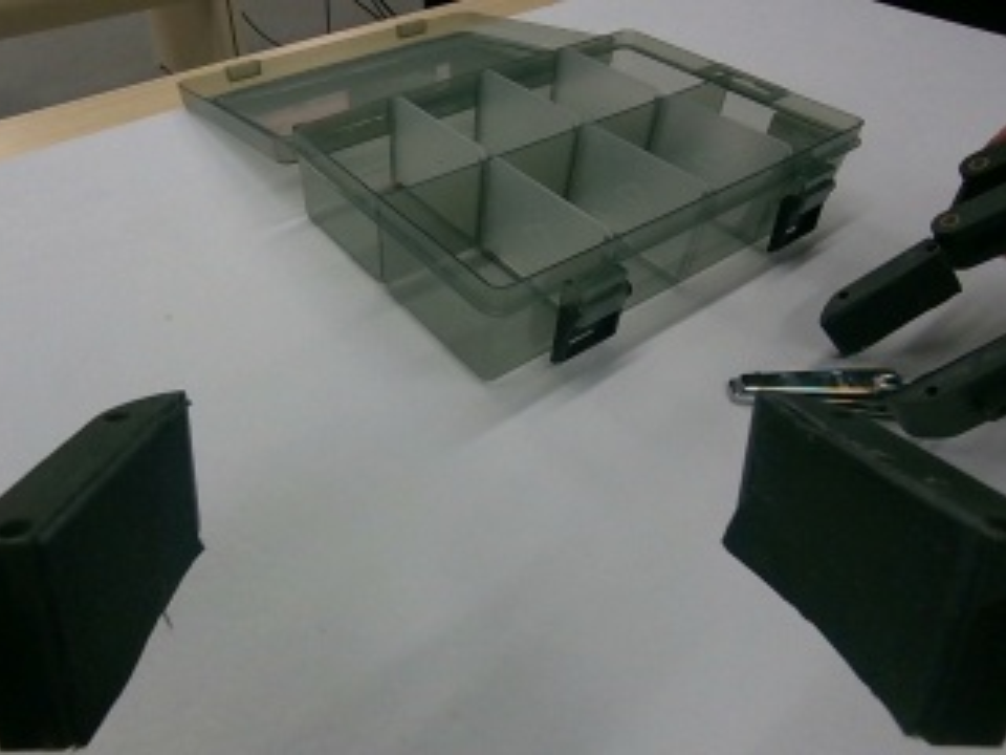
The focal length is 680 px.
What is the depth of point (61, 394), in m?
0.222
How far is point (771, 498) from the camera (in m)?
0.087
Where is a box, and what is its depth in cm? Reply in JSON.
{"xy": [551, 212], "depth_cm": 23.4}
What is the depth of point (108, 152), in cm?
33.8
